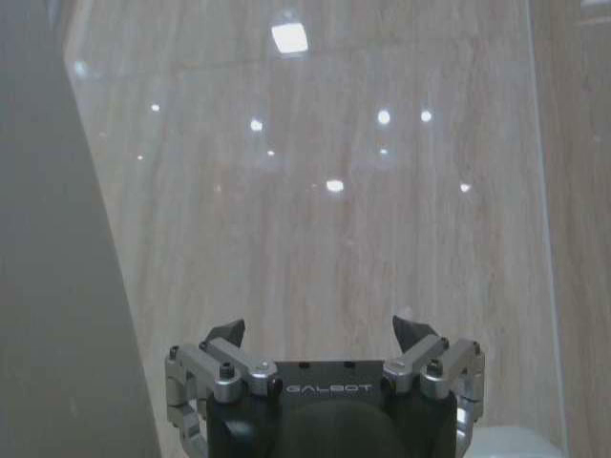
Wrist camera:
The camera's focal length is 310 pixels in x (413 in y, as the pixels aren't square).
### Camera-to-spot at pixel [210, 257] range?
64.4 cm

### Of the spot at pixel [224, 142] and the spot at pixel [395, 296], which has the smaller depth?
The spot at pixel [395, 296]

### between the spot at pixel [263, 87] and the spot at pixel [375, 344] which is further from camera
The spot at pixel [263, 87]

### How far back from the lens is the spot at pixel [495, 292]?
54.4 cm

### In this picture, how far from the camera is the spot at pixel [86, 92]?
76.7 cm

